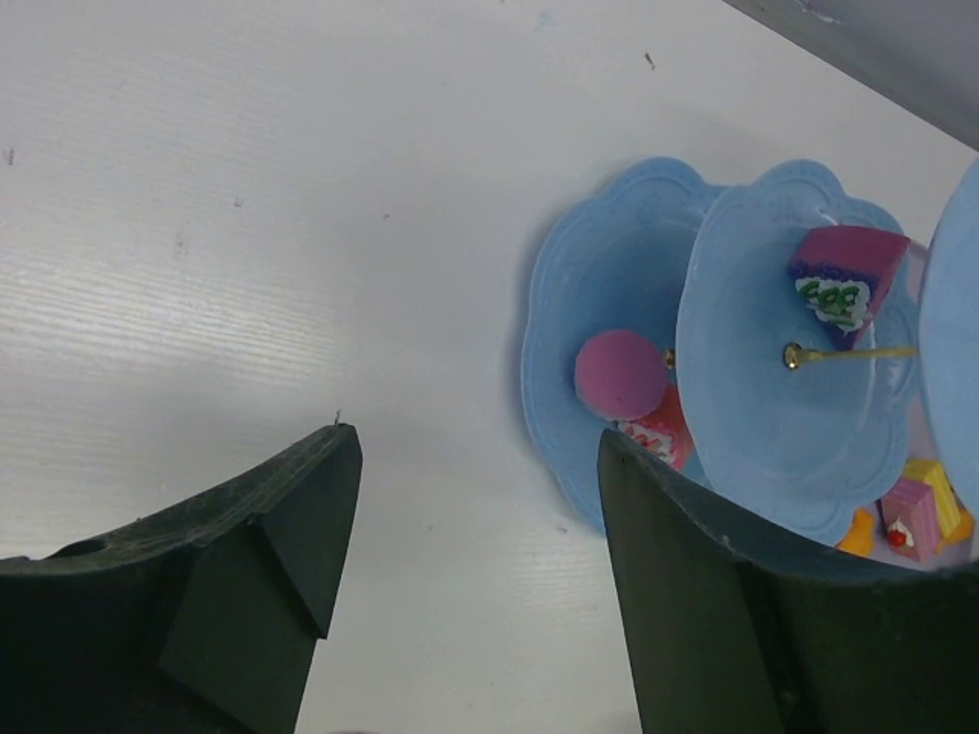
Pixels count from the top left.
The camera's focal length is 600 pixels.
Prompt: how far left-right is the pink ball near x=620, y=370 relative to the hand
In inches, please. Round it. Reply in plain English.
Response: Compared with the fingertips, the pink ball near x=620, y=370 sits off to the side by 3 in right.

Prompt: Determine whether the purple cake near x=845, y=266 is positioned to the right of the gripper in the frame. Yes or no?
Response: Yes

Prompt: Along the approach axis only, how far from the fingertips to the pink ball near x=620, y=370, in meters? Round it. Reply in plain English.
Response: Along the tool axis, the pink ball near x=620, y=370 sits beyond the tool tip by 0.15 m.

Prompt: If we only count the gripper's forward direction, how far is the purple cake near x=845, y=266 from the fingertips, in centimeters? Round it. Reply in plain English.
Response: Projected onto the approach axis, the distance from the fingertips to the purple cake near x=845, y=266 comes to 15 cm.

